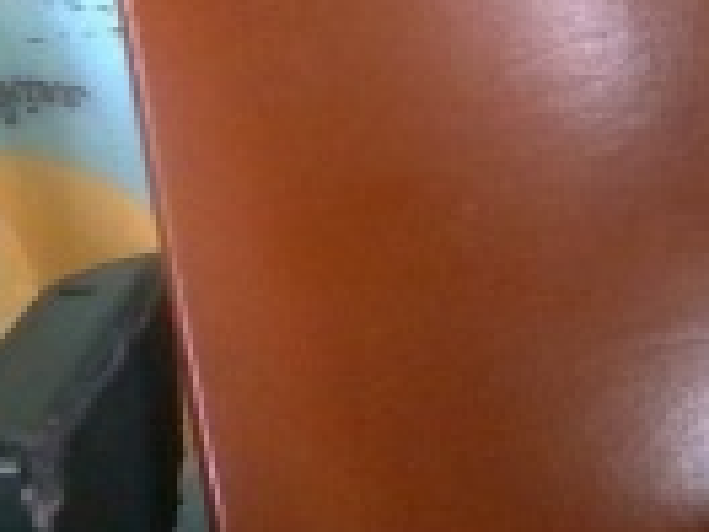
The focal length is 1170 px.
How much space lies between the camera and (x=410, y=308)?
0.267 ft

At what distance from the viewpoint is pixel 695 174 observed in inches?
3.36

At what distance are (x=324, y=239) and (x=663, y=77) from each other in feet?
0.091

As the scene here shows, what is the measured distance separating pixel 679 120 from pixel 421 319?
0.024m

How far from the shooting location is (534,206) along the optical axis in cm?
8.3

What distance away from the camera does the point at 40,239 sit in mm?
134

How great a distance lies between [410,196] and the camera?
8.2cm

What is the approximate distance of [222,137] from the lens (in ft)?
0.271

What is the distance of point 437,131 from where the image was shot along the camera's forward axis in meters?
0.083

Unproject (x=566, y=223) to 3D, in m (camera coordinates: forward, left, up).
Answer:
(0.084, -0.015, 0.003)

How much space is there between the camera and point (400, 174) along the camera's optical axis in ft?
0.270

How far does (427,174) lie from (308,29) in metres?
0.013

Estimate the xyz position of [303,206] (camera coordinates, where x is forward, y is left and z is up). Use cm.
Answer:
(8.2, 0.3, 0.4)

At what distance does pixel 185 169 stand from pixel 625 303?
0.033 meters

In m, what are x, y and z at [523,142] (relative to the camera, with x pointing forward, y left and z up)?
(0.084, -0.012, 0.009)

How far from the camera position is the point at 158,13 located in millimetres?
84

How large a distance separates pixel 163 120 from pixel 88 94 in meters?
0.054
